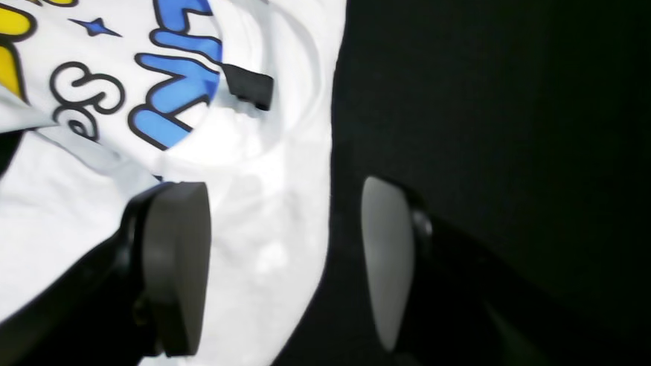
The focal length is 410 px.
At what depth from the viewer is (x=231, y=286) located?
225 mm

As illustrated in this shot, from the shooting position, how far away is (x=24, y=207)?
0.205 metres

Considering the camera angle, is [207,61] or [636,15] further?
[636,15]

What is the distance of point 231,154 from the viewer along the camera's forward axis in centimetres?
24.5

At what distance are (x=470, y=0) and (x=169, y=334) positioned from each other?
1.117 feet

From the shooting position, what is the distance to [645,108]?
1.206 ft

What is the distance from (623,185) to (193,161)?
327 millimetres

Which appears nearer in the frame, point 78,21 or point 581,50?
point 78,21

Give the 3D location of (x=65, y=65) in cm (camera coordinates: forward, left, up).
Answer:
(21.0, 14.0, 6.3)

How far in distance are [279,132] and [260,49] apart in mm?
58

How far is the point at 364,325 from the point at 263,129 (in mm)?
139

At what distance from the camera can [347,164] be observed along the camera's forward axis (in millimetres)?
275

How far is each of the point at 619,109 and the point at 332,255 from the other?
0.897 feet

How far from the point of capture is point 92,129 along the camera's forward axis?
0.687 ft

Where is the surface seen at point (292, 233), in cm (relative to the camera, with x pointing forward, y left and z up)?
(24.5, 2.1, -3.1)

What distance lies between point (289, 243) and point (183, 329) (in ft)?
0.528

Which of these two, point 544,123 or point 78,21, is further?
point 544,123

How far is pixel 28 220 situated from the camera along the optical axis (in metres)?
0.205

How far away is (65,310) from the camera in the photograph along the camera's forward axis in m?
0.060

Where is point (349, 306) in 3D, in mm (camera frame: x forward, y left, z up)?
(256, -14, -78)

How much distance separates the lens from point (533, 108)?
33.5 cm
